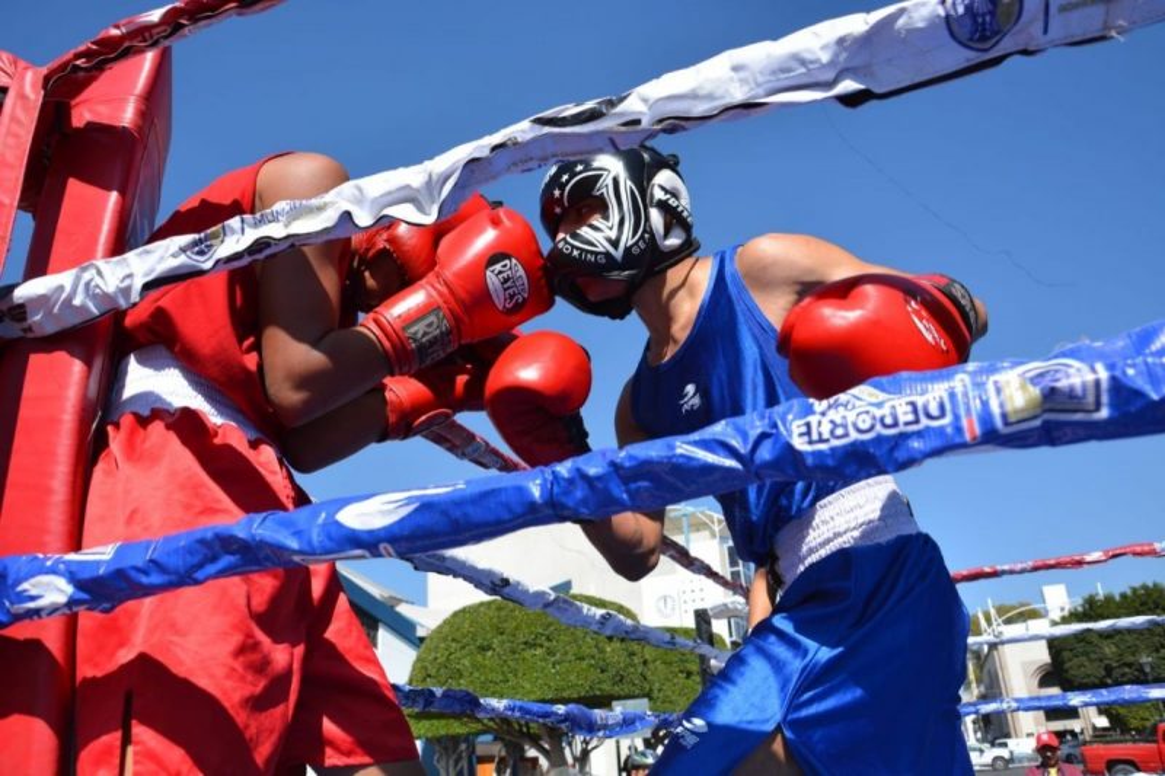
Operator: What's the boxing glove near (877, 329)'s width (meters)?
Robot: 0.129 m
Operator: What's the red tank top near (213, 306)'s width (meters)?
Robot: 0.388 m
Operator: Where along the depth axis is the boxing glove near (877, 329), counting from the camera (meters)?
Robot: 1.687 m
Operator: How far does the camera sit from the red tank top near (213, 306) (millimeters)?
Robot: 2029 mm
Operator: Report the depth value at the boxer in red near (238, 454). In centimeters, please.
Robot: 199.6 cm
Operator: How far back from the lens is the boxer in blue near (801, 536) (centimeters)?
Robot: 212.7 cm
